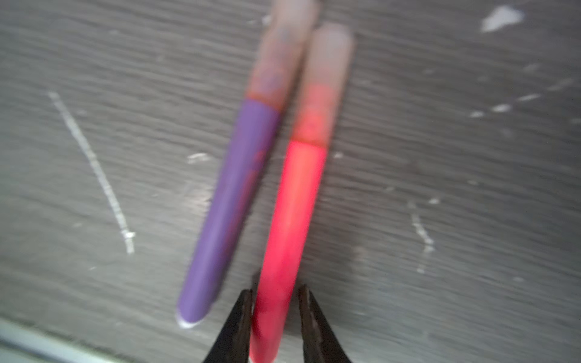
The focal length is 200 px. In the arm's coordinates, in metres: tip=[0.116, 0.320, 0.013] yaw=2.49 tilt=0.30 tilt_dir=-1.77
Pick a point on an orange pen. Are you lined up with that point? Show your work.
Orange pen: at (331, 48)
Going straight down, the gripper lands at: (276, 299)
Error right in the picture ≈ 0.020 m
Error up in the picture ≈ 0.099 m
Picture right, in the arm's axes = (cos(yaw), sin(yaw)) = (cos(2.49), sin(2.49)) = (-0.795, 0.606)
Picture up, in the arm's axes = (-sin(yaw), cos(yaw)) = (-0.606, -0.795)
Move = error right × picture right + error up × picture up = 0.020 × (-0.795, 0.606) + 0.099 × (-0.606, -0.795) = (-0.076, -0.067) m
New position = tip + move = (0.116, 0.320) + (-0.076, -0.067) = (0.040, 0.253) m
Length of the move = √((-0.076)² + (-0.067)²) = 0.101 m
Lined up (within 0.02 m)? 0.101 ≥ 0.02, so no
